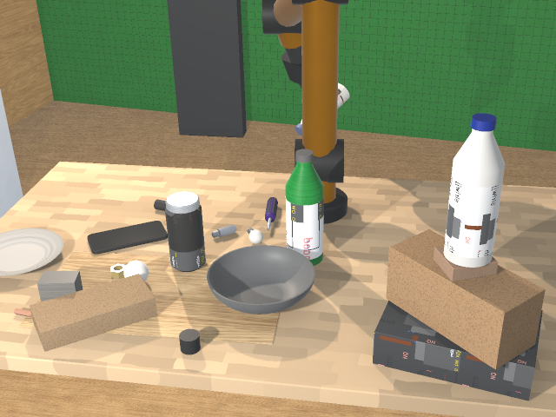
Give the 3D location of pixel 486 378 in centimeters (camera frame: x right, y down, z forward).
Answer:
(28.9, 23.5, 99.0)

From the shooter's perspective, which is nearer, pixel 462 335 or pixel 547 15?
pixel 462 335

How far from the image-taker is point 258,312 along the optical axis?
1.123m

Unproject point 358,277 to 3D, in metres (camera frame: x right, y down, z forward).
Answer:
(0.141, 0.121, 1.257)

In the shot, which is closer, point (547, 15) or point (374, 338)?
point (374, 338)

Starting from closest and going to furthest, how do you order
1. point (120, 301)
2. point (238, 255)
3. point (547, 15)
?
point (120, 301), point (238, 255), point (547, 15)

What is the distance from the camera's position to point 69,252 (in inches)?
53.26

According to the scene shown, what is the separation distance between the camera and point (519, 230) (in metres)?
1.388

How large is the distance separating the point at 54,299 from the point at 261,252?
1.172ft

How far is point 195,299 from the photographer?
1207 millimetres

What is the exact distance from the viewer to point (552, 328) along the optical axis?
1.119 meters

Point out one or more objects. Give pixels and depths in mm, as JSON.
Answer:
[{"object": "bottle", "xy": [305, 208], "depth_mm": 1234}, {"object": "screwdriver", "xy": [271, 211], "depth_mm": 1435}]

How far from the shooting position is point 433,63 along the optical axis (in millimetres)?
3790

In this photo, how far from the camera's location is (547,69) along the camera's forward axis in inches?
142.53

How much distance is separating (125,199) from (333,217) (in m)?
0.455

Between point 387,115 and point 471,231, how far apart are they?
3135 mm

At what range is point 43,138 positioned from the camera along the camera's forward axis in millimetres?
4109

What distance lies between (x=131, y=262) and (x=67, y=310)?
0.151 m
